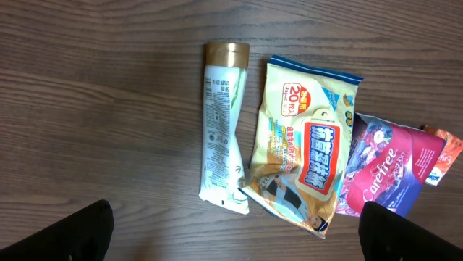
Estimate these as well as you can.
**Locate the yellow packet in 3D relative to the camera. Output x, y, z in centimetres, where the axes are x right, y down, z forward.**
8.7, -2.3, 27.5

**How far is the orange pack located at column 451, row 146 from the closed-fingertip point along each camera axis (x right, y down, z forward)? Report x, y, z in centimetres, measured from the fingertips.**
30.5, -1.3, 22.8

